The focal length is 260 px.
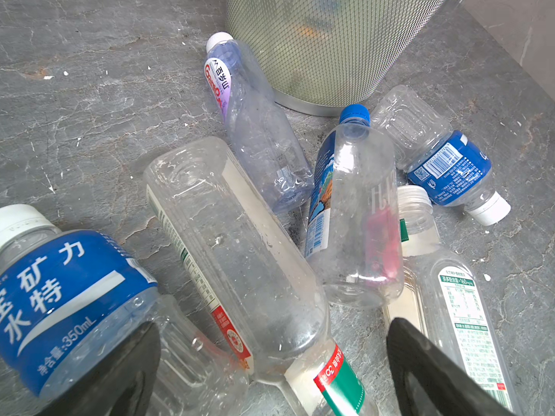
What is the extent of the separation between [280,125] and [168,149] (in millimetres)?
104

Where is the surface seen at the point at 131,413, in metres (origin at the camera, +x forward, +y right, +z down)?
(0.083, -0.045, 0.059)

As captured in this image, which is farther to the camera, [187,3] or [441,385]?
[187,3]

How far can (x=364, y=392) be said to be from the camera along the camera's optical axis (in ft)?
0.505

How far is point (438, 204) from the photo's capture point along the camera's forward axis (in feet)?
0.928

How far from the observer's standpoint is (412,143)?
270mm

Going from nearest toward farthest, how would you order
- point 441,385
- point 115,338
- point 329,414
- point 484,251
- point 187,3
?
point 441,385 → point 115,338 → point 329,414 → point 484,251 → point 187,3

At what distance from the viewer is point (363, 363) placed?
0.670 ft

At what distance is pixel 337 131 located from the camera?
0.730ft

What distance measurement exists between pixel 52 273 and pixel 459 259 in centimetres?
25.1

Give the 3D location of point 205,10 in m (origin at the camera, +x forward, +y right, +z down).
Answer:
(0.331, -0.097, -0.248)

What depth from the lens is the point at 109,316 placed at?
0.393ft

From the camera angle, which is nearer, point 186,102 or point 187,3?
point 186,102

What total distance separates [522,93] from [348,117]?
486mm

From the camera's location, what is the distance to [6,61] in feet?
0.733

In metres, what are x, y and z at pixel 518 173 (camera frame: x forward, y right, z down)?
(0.371, 0.347, -0.048)

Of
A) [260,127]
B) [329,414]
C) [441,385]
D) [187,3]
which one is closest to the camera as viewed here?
[441,385]

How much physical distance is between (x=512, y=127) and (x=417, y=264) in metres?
0.399

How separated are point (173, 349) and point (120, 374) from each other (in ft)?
0.178

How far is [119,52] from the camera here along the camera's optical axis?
0.859ft

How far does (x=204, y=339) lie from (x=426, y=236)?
182 millimetres

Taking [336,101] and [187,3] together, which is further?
[187,3]

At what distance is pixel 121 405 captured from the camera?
0.083m
